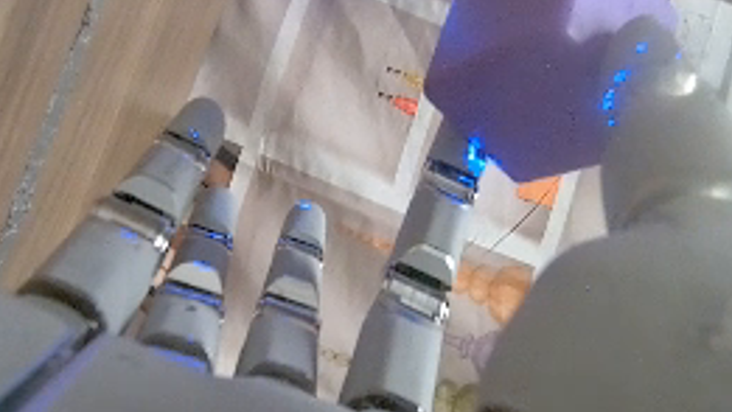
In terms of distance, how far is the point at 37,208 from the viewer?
346mm

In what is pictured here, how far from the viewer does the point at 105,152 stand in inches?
16.67

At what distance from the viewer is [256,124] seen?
596 mm

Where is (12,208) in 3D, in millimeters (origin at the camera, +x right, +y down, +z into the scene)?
(-180, 2, 318)

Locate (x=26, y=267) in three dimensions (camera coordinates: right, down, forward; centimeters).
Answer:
(-19.6, 3.3, 36.0)

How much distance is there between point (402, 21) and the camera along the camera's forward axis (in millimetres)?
614

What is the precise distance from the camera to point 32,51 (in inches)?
11.29

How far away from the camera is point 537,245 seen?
617 mm

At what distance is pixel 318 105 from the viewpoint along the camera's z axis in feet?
1.983

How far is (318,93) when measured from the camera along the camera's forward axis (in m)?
0.606

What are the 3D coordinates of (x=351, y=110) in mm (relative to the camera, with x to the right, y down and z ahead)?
(-13, -84, 608)

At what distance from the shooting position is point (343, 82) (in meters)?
0.610
